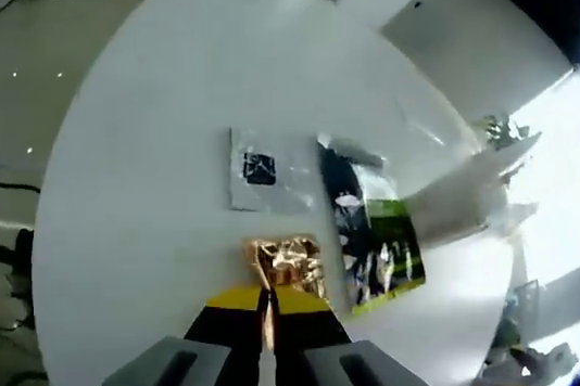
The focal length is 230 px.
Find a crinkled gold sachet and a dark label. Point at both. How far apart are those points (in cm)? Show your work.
Crinkled gold sachet: pixel (287, 261), depth ≈ 13.5 cm
Dark label: pixel (265, 170), depth ≈ 16.3 cm
Gap in the image plane ≈ 5.9 cm
Depth gap = 16.3 - 13.5 = 2.8 cm
Distance = sqrt(gap in the image plane^2 + depth gap^2) = sqrt(5.9^2 + 2.8^2) = 6.5 cm
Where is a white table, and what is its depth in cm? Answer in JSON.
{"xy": [162, 116], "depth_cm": 14.3}
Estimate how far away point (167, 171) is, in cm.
13.0
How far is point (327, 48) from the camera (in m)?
0.331
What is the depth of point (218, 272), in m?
0.120
